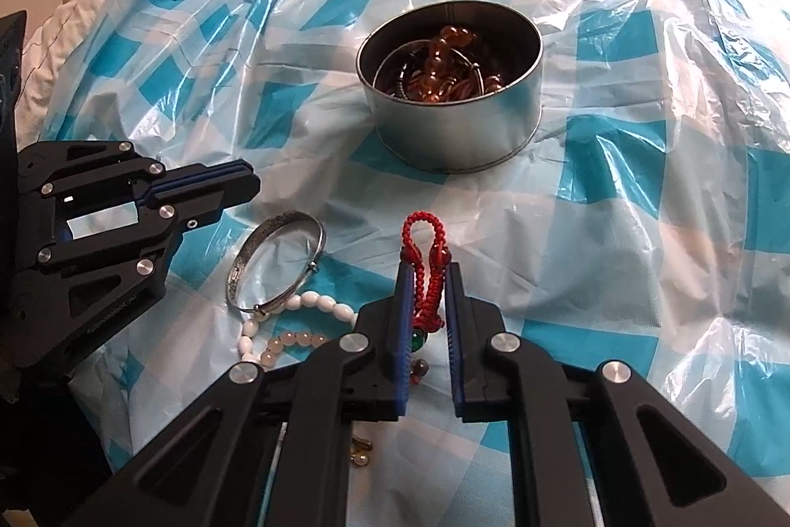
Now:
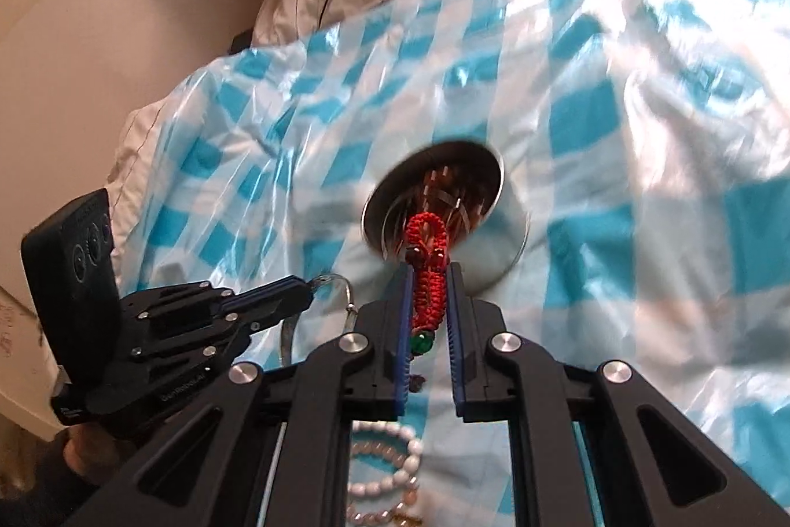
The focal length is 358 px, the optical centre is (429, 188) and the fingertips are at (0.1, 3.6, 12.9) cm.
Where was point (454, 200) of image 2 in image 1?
[468, 62]
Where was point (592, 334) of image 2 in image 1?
[617, 238]
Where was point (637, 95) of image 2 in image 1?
[673, 36]
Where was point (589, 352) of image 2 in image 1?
[612, 255]
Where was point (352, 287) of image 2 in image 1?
[317, 136]
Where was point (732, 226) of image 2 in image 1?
[751, 182]
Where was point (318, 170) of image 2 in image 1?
[301, 13]
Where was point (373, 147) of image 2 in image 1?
out of view
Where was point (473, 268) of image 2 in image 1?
[481, 138]
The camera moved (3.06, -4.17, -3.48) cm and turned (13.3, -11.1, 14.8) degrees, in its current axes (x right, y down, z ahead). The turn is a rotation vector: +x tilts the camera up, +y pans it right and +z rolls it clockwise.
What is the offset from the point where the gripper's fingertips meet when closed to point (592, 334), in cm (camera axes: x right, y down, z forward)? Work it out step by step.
Match in image 1: (617, 238)
Lens distortion: significant, but it mostly cancels in the depth
Without the rotation = (617, 238) rotated by (-13.3, 11.1, -14.8) degrees = (749, 269)
Disparity in x = 749 - 592 = 157 px
Pixels from centre = 749 - 429 = 320 px
Depth = (focal length · move right - pixels from centre · move ahead) / disparity = (358 · 3.06 - 320 · (-3.48)) / 157 = (1095.48 - (-1113.6)) / 157 = 2209.08 / 157 = 14.1 cm
Right of the camera ≈ 7.4 cm
Down from the camera ≈ 6.7 cm
From the fingertips = (right, down, depth) - fingertips = (7.4, 6.7, 14.1) - (0.1, 3.6, 12.9) = (7.3, 3.1, 1.2) cm
Would closing now pinch that exact spot? no
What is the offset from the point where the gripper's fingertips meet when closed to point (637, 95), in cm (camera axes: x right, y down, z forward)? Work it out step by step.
Match in image 1: (673, 36)
Lens distortion: too large to triangulate
Depth by eye ≈ 20.6 cm
Right of the camera ≈ 14.0 cm
Down from the camera ≈ -6.3 cm
From the fingertips = (right, down, depth) - fingertips = (14.0, -6.3, 20.6) - (0.1, 3.6, 12.9) = (13.9, -9.9, 7.7) cm
Would closing now pinch that exact spot? no
